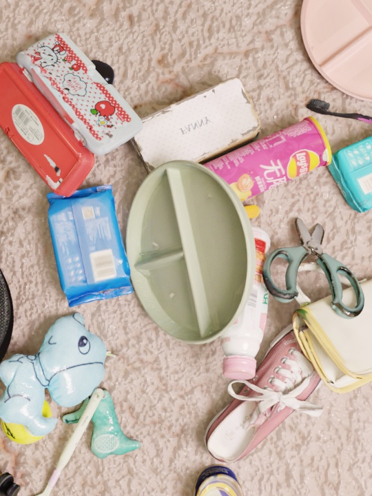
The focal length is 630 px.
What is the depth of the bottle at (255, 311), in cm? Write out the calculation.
Edges: (263, 230), (230, 379)
Real size ≈ 19.7 cm
Size in pixels = √((263 − 230)² + (379 − 230)²) = 153 px
Distance from the camera = focal length × real size ÷ size in pixels = 630 × 19.7 ÷ 153 = 81.1 cm
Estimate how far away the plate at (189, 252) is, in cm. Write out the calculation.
Edges: (191, 162), (191, 344)
Real size ≈ 22.8 cm
Size in pixels = 344 − 162 = 182 px
Distance from the camera = focal length × real size ÷ size in pixels = 630 × 22.8 ÷ 182 = 78.9 cm
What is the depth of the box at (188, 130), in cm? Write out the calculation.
Edges: (139, 154), (253, 104)
Real size ≈ 17.0 cm
Size in pixels = √((253 − 139)² + (154 − 104)²) = 124 px
Distance from the camera = focal length × real size ÷ size in pixels = 630 × 17.0 ÷ 124 = 86.4 cm
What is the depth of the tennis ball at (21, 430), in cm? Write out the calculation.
Edges: (5, 435), (51, 412)
Real size ≈ 6.8 cm
Size in pixels = √((51 − 5)² + (435 − 412)²) = 51 px
Distance from the camera = focal length × real size ÷ size in pixels = 630 × 6.8 ÷ 51 = 84.0 cm
